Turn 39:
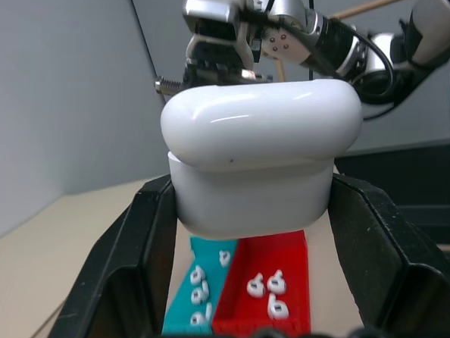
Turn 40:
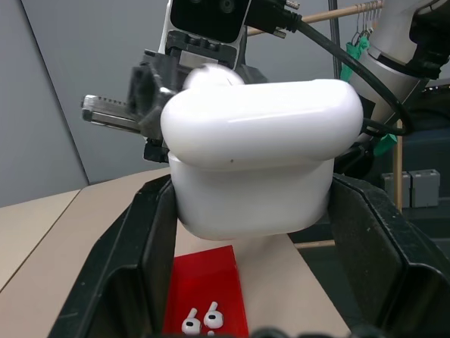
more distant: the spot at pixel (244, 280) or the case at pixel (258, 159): the spot at pixel (244, 280)
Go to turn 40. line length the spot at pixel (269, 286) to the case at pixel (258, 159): 259 mm
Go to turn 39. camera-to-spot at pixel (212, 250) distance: 371 mm
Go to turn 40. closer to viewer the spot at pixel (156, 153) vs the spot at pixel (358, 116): the spot at pixel (358, 116)
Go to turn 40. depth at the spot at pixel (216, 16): 154 mm
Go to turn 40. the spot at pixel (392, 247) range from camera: 62 mm
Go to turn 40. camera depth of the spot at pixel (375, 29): 268 mm
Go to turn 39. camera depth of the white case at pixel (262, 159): 75 mm
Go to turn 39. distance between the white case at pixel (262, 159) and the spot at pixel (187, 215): 31 mm
